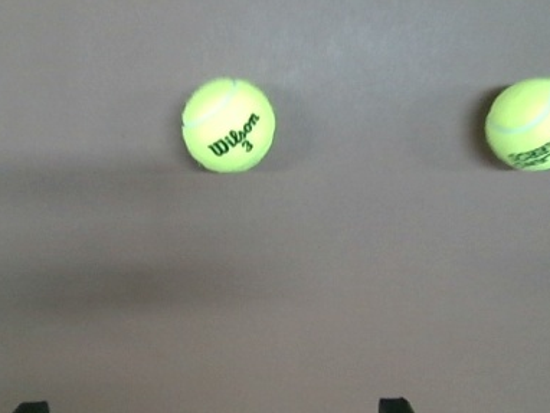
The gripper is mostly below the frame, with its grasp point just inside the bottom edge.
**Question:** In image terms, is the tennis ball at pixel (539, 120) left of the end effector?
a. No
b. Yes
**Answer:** a

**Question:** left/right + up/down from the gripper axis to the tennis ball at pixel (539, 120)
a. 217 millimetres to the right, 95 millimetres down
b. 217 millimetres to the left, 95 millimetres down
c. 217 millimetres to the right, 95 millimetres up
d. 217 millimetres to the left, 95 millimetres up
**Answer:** c

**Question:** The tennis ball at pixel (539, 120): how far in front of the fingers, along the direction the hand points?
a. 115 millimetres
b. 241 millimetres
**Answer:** b

